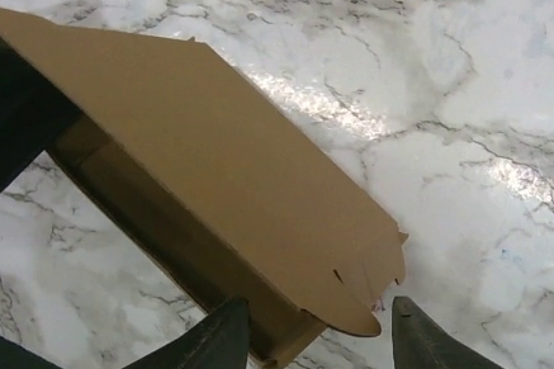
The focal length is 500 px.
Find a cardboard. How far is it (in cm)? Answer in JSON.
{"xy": [176, 147], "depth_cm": 14.6}
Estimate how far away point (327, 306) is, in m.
0.137
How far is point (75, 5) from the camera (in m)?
0.261
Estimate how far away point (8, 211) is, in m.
0.276
